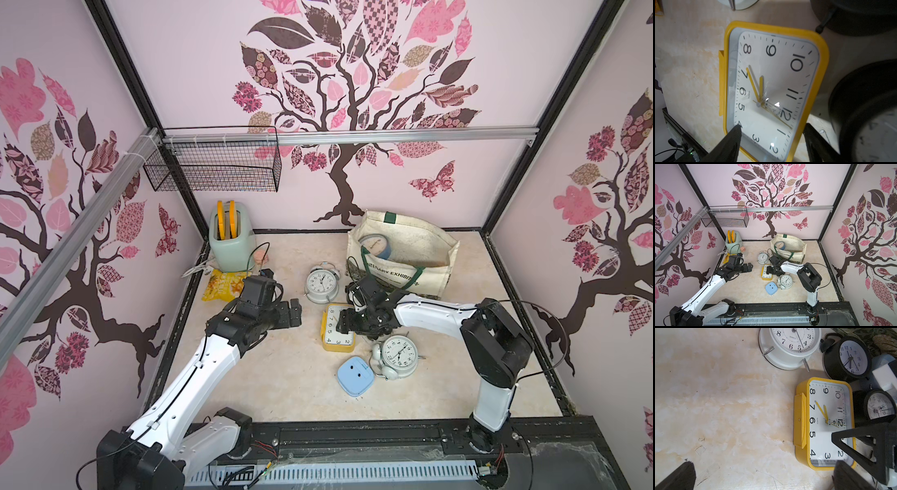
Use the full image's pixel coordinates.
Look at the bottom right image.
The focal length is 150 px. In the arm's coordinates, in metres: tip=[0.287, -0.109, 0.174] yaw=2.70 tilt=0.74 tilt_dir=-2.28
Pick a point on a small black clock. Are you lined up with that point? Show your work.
Small black clock: at (879, 408)
Spot straight below the gripper: (739, 443)
Offset right in the picture ≈ 0.275 m
Offset up in the picture ≈ 0.058 m
Picture right, in the arm's axes = (cos(yaw), sin(yaw)) = (cos(2.70), sin(2.70)) = (-0.904, 0.427)
Picture up, in the arm's axes = (-sin(yaw), cos(yaw)) = (-0.427, -0.904)
Move = offset right × picture right + offset up × picture up = 0.275 × (-0.904, 0.427) + 0.058 × (-0.427, -0.904) = (-0.273, 0.065) m
Goal = tip + move = (0.287, -0.109) + (-0.273, 0.065) = (0.014, -0.044) m
Length of the move = √((-0.273)² + 0.065²) = 0.281 m
Lined up (within 0.02 m)? 0.281 ≥ 0.02, so no
